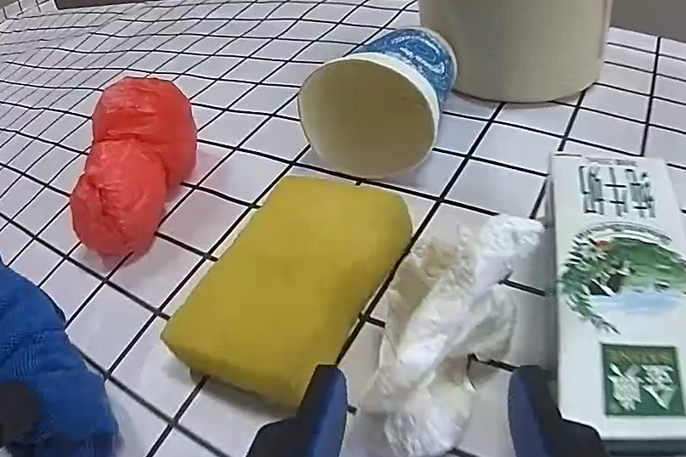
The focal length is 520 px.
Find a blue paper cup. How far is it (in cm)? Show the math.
Location: (373, 103)
Edges: (357, 48), (414, 166)
Size in the image = √((414 − 357)² + (166 − 48)²) = 131 px
Real size ≈ 6.5 cm
Depth = focal length × real size ÷ size in the image = 520 × 6.5 ÷ 131 = 25.8 cm
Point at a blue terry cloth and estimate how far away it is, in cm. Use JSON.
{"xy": [14, 325], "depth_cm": 15.6}
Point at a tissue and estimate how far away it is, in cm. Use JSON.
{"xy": [449, 310], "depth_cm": 14.2}
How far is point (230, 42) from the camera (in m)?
0.44
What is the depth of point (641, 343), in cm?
14.9
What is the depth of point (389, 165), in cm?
26.3
